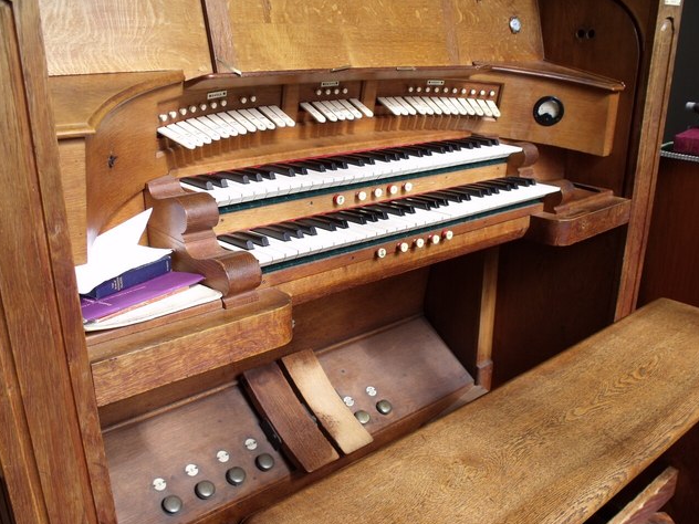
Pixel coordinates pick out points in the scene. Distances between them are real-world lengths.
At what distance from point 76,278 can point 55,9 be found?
2.16 ft

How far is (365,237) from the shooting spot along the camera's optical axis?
1.79 m

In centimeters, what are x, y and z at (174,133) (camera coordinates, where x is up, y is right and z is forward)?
(31, -42, 166)

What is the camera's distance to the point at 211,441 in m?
2.10

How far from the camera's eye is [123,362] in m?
1.26

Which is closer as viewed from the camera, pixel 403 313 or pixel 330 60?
pixel 330 60

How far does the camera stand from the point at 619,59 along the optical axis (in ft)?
8.12

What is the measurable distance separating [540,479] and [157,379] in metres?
0.78

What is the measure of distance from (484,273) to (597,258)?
43 centimetres

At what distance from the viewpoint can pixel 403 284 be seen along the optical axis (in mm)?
2737

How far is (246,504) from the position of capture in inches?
80.8

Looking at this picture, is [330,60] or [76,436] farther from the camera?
[330,60]

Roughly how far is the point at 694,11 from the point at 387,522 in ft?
11.5

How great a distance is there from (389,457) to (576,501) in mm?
376

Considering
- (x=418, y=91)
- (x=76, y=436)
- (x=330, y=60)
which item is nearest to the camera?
(x=76, y=436)

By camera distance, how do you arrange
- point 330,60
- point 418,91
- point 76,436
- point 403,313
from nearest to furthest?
point 76,436 < point 330,60 < point 418,91 < point 403,313

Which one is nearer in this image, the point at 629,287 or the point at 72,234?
the point at 72,234

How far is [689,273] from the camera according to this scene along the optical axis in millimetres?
2830

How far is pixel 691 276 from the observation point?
2.82m

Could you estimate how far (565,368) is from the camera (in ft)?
5.99

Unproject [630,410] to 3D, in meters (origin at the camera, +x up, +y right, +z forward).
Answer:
(-0.35, 0.66, 1.64)

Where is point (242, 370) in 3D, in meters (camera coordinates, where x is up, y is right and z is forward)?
(-0.35, -0.34, 2.22)

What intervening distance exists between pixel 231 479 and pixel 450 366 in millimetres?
1116
